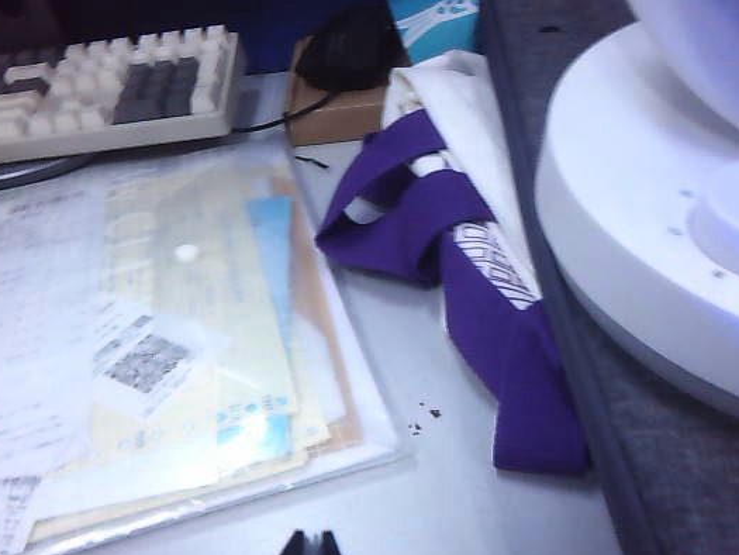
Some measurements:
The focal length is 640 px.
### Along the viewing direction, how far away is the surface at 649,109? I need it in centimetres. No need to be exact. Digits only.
23

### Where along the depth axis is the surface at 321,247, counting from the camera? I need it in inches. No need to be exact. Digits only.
14

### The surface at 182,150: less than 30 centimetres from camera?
No.

